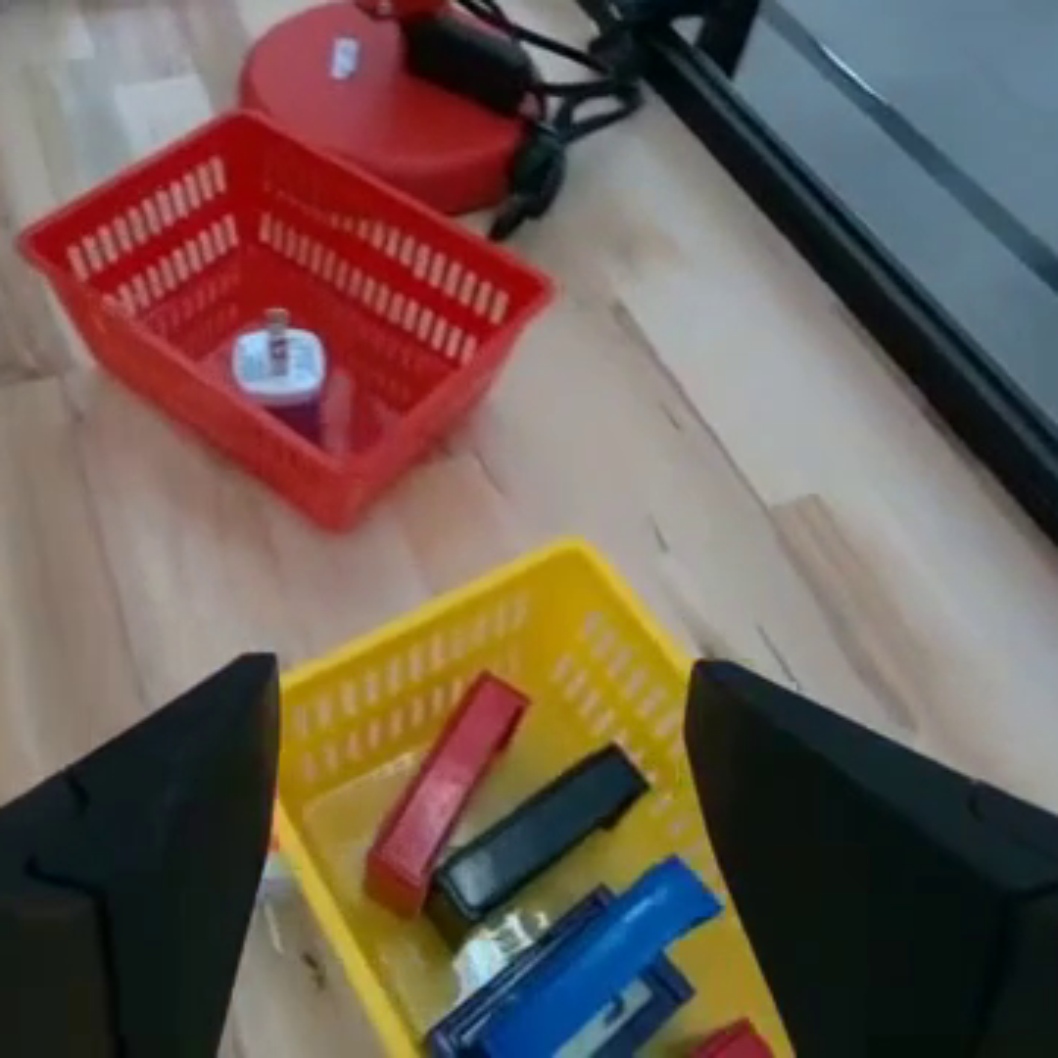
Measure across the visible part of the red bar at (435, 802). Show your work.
Actual span ≈ 6.7 cm
Edges: (381, 904), (501, 681)
Apparent span = sqrt((501 - 381)^2 + (904 - 681)^2) = 253 px
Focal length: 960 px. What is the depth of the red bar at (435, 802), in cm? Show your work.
Distance from the camera = focal length * actual span / apparent span = 960 * 6.7 / 253 = 25.4 cm
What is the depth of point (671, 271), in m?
0.424
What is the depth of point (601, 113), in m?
0.454
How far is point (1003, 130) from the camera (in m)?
2.127
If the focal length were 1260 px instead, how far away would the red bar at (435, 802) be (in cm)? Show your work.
Distance from the camera = focal length * actual span / apparent span = 1260 * 6.7 / 253 = 33.4 cm
